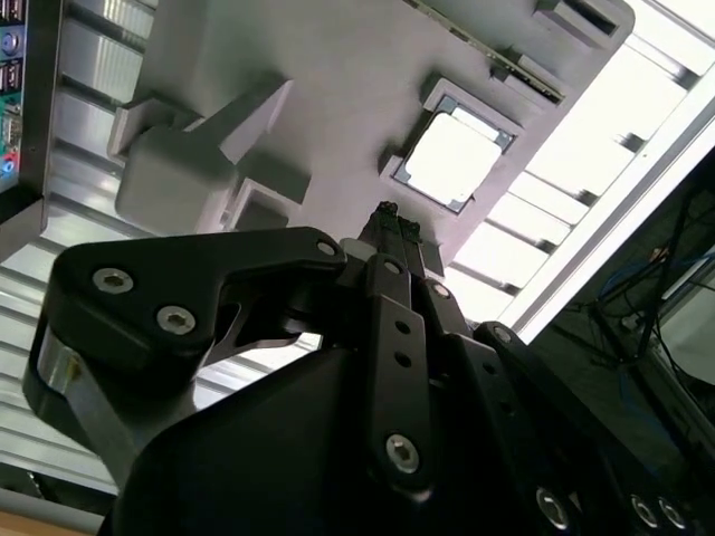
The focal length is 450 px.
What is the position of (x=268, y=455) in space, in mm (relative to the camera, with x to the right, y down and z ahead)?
(-12, 26, 61)

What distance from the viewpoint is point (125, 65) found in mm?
247

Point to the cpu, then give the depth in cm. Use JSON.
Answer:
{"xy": [449, 160], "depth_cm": 24.7}

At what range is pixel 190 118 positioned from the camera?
0.247 meters

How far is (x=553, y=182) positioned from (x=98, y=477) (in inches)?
20.19

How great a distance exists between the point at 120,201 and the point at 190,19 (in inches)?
5.82

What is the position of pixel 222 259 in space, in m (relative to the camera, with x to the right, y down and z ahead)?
(-0.027, -0.001, 0.091)

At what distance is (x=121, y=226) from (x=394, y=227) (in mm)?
228

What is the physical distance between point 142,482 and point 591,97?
278mm

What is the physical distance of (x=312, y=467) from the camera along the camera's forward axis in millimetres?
63

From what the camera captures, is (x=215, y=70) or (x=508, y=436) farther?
(x=215, y=70)

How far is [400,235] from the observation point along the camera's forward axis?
0.155 meters

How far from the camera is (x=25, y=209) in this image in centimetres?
25.9

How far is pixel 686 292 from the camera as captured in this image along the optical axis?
1.129 meters

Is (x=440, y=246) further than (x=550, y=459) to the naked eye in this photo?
Yes

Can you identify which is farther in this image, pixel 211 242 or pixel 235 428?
pixel 211 242

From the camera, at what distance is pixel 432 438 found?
6.9 cm

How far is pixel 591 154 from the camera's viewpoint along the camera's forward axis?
26.4cm
